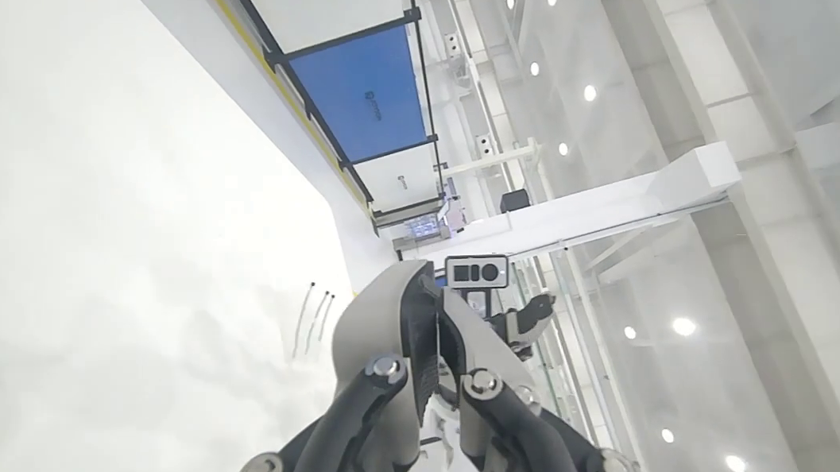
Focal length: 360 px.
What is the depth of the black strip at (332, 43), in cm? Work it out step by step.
True size ≈ 83.7 cm
Edge pixels: (283, 61), (420, 12)
Size in the image = sqrt((420 - 283)^2 + (61 - 12)^2) = 145 px
Distance from the camera = focal length * true size / size in the image = 360 * 83.7 / 145 = 207.8 cm
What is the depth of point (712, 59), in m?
2.544
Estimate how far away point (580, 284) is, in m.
4.967
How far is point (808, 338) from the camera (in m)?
2.145
